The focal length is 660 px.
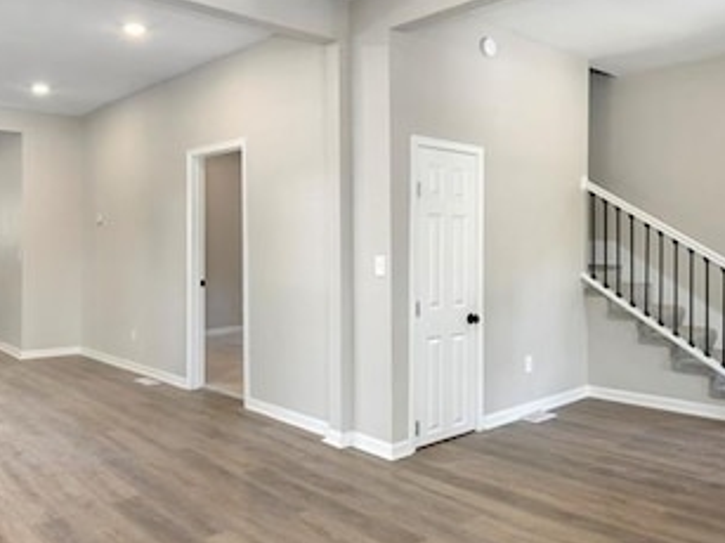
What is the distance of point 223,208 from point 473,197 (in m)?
5.62

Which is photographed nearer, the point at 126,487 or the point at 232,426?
the point at 126,487

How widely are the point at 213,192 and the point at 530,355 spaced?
18.6ft

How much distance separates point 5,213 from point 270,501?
6.39m

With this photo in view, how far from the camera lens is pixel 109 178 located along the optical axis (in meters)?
7.20

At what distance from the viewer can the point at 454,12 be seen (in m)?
3.83

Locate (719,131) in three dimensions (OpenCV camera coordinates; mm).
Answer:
(3005, -1179, 5875)

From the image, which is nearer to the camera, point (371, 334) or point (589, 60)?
point (371, 334)

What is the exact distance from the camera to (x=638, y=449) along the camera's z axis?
4.31m

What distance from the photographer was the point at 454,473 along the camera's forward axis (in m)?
3.81

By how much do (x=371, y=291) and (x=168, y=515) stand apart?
1839mm

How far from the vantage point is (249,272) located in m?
5.28

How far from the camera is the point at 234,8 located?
3.74 m

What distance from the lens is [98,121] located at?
24.5ft

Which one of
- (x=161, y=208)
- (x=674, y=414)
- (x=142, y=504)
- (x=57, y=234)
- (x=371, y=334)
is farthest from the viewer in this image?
(x=57, y=234)

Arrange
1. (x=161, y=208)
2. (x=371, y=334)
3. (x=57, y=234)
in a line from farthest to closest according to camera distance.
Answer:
(x=57, y=234)
(x=161, y=208)
(x=371, y=334)

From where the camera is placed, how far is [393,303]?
4.12 metres

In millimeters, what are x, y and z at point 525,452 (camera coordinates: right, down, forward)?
(1026, 1163, 4247)

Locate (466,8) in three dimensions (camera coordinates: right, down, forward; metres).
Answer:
(0.56, -1.45, 3.78)

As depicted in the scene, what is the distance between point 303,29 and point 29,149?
4.88m

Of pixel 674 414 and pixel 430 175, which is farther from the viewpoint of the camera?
pixel 674 414

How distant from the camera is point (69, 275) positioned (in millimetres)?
7774

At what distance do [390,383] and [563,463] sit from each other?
1.14 m
